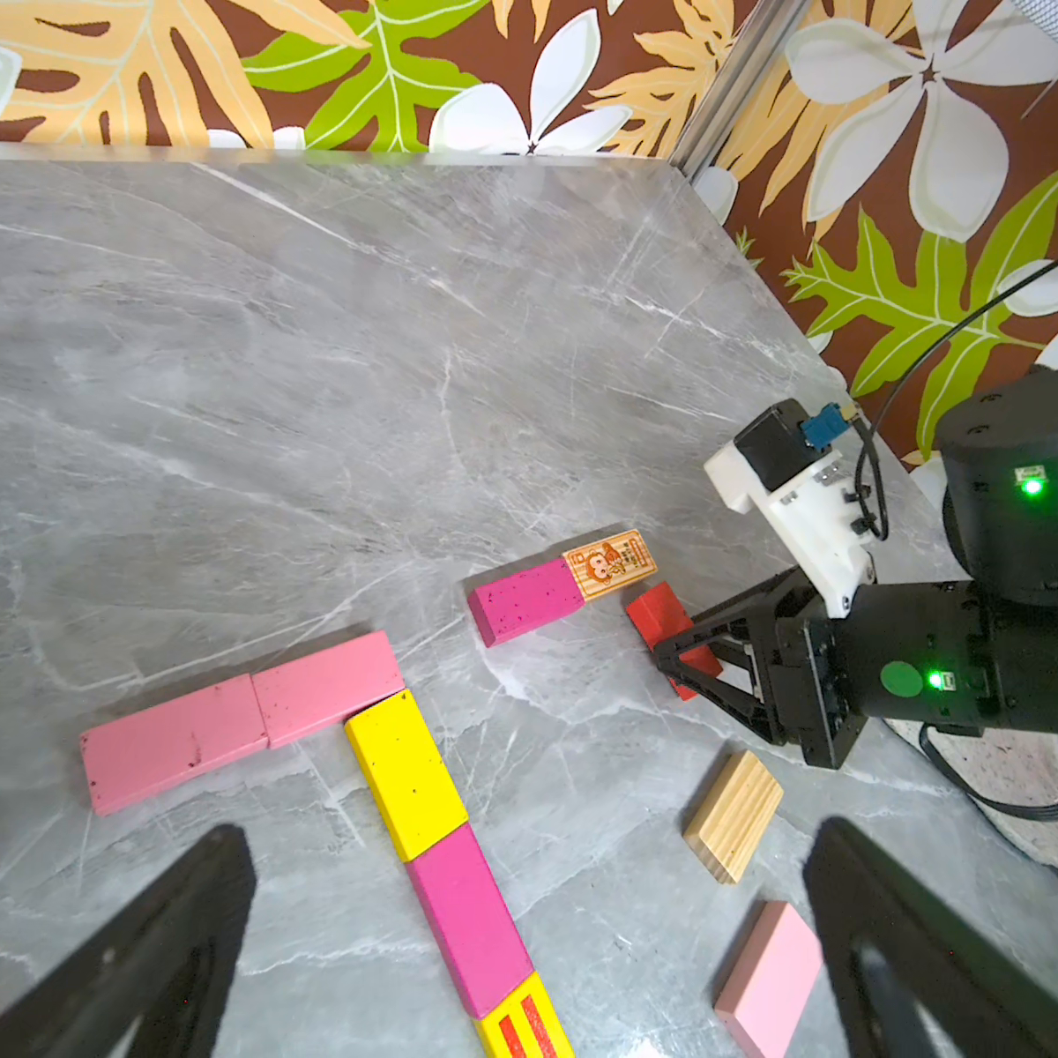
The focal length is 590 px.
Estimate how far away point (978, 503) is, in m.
0.202
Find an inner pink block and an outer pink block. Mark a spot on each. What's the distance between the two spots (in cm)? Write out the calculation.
Inner pink block: pixel (770, 986), depth: about 28.1 cm
Outer pink block: pixel (452, 879), depth: about 24.7 cm
Difference across the image: about 16.0 cm
Depth difference = 28.1 - 24.7 = 3.4 cm
Straight-line distance = sqrt(difference across the image^2 + depth difference^2) = sqrt(16.0^2 + 3.4^2) = 16.4 cm
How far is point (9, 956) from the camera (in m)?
0.198
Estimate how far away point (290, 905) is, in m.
0.234
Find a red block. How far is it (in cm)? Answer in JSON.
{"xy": [658, 614], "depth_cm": 35.0}
